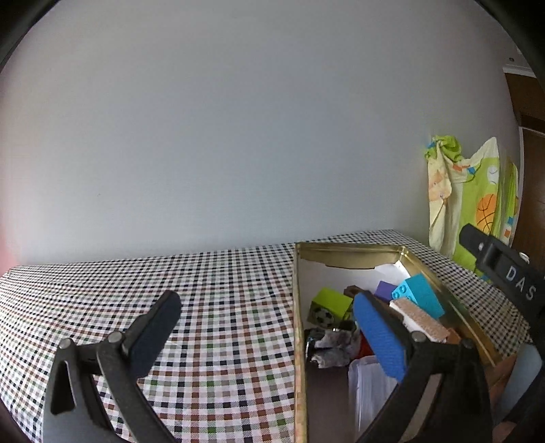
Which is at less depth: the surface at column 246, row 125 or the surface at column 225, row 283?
The surface at column 225, row 283
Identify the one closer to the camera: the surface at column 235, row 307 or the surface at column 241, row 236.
The surface at column 235, row 307
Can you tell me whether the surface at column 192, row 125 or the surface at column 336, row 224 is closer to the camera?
The surface at column 192, row 125
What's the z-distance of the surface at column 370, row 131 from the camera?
Approx. 411 mm
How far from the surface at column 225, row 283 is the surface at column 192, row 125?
Approx. 279 mm
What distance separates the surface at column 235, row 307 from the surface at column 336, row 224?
Approx. 318 mm
